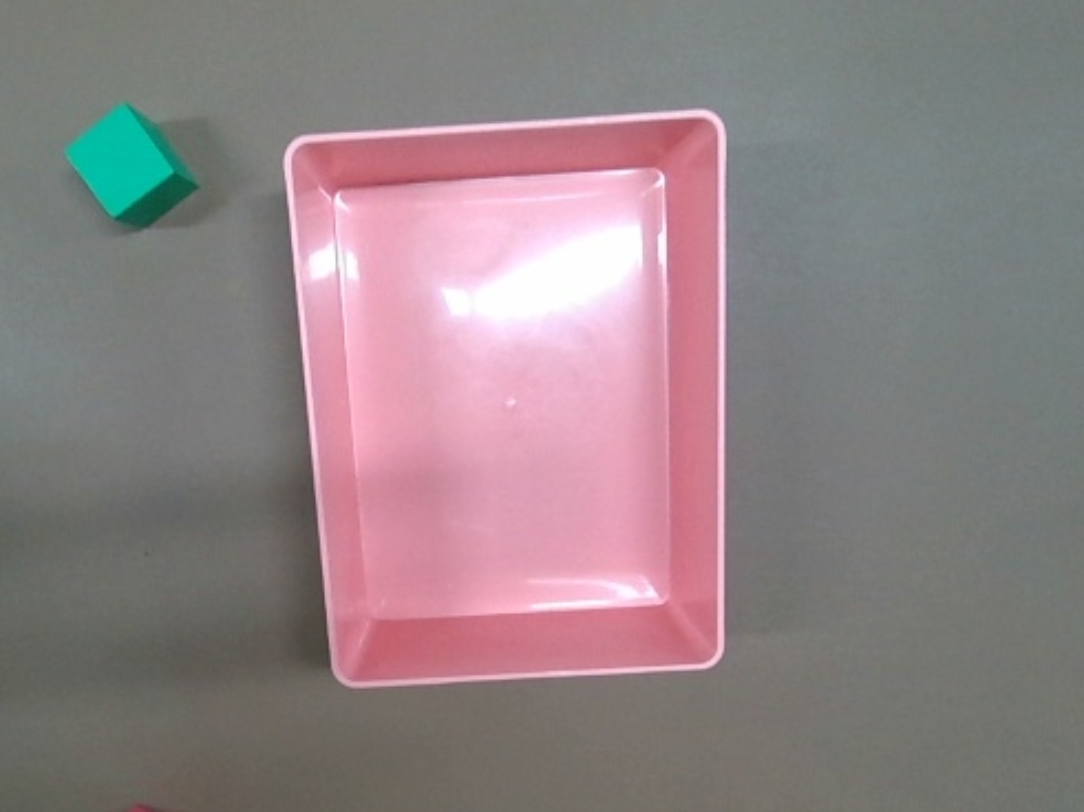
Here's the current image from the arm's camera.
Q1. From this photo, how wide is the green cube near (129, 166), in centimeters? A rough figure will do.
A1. roughly 6 cm

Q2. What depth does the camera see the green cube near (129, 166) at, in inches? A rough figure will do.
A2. roughly 20 in

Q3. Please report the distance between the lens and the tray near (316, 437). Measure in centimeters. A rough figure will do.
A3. roughly 51 cm

